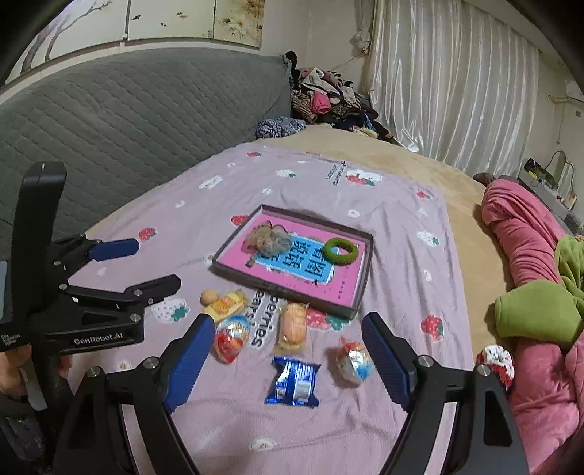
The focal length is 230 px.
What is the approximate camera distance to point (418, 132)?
186.1 centimetres

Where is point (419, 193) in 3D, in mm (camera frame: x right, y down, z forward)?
(514, -247, 759)

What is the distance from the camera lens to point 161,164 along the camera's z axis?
2.393 feet

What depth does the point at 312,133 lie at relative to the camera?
1.322 metres

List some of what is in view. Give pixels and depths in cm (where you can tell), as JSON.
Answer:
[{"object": "shallow tray", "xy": [288, 289], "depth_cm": 39.8}, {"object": "green hair ring", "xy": [341, 250]}, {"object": "beige scrunchie", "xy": [268, 237], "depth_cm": 47.6}, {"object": "grey padded headboard", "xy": [128, 120], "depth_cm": 52.4}, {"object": "blue packet", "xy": [294, 380], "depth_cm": 27.5}, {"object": "orange cake packet", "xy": [292, 327], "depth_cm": 33.5}]

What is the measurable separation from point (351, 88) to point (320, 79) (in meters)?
0.348

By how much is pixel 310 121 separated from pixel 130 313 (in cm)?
183.5

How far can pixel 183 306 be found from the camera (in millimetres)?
379

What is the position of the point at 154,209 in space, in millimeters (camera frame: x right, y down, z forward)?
(-411, -140, 580)

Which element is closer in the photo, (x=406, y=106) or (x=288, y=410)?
(x=288, y=410)

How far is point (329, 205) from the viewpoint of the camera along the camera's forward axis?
631 mm

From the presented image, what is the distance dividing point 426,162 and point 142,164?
1.519 metres

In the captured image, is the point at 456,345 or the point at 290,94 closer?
the point at 456,345

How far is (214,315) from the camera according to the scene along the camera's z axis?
1.147ft

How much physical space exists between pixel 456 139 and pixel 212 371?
9.415 feet

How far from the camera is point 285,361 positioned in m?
0.298

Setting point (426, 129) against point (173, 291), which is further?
point (426, 129)

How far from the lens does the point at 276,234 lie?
19.52 inches
